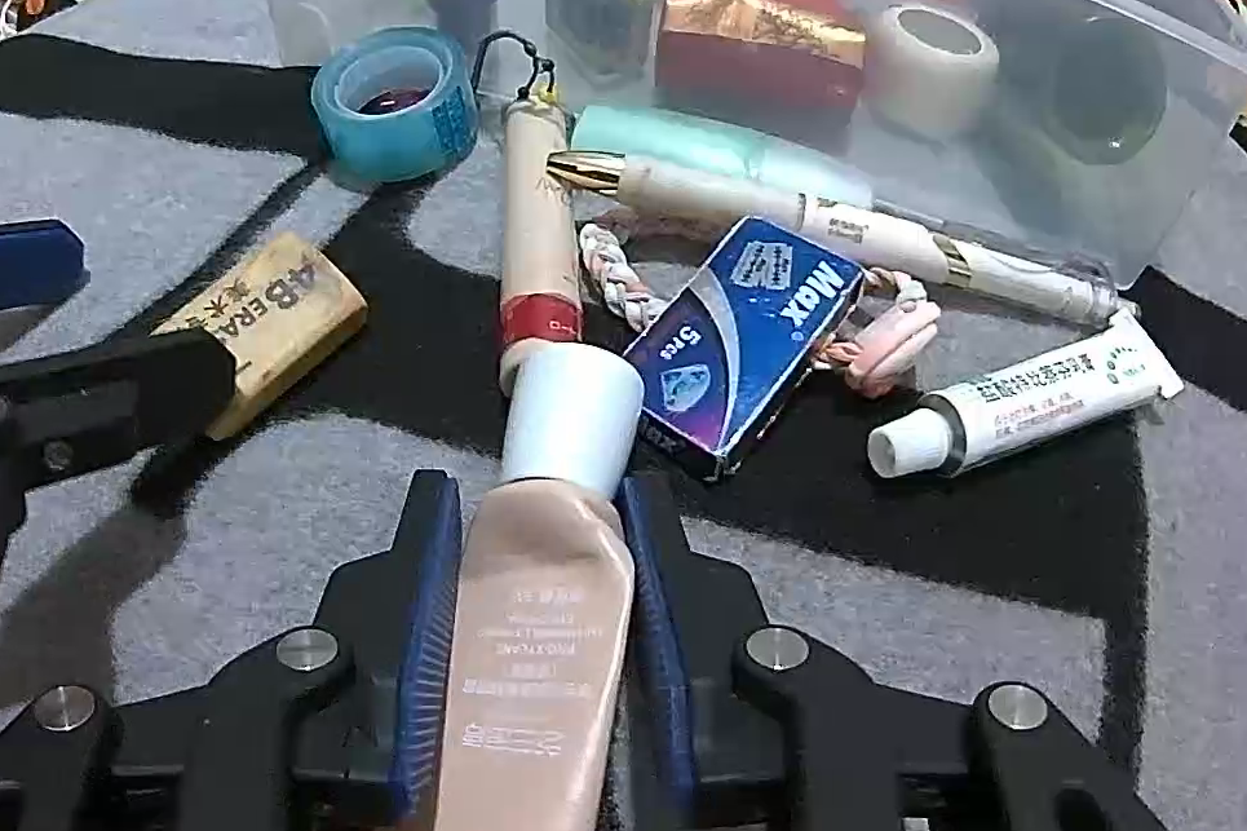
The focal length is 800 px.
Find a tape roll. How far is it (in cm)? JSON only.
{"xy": [412, 76], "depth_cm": 19.5}
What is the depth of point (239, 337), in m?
0.140
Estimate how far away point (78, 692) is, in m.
0.066
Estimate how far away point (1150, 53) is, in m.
0.120
